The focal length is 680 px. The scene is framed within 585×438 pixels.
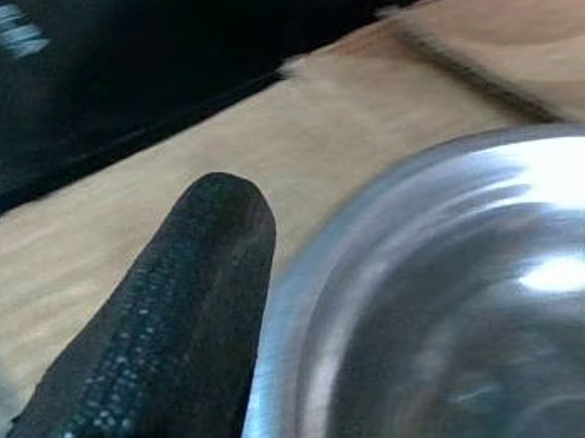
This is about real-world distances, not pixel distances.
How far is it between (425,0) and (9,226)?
20.5cm

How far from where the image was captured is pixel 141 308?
0.226 feet

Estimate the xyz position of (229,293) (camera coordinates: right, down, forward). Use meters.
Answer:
(-0.007, 0.008, 0.079)

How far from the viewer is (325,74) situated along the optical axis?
265mm

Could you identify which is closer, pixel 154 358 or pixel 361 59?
pixel 154 358

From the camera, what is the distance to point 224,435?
0.256 feet

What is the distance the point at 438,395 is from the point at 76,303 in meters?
0.100

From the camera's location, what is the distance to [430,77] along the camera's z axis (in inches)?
10.42

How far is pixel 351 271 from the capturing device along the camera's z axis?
15.6 cm

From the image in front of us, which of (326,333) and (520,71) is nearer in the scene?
(326,333)

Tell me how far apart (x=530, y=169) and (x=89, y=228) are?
130mm

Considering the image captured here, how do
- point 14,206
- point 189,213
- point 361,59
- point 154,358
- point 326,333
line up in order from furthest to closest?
point 361,59 > point 14,206 > point 326,333 > point 189,213 > point 154,358

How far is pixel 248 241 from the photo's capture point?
0.087 meters

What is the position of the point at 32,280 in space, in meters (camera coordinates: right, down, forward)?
(-0.071, 0.016, 0.201)

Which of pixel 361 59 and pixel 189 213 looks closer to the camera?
pixel 189 213

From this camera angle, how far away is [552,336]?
0.168m

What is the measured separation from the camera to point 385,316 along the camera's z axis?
0.158 meters

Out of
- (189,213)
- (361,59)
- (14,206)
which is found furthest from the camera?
(361,59)

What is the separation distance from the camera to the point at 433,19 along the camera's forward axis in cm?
28.3

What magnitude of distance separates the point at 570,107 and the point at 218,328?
207mm

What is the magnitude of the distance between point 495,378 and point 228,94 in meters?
0.150

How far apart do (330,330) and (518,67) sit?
6.32 inches

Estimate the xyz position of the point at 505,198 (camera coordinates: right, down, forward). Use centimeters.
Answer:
(5.3, -0.5, 16.7)
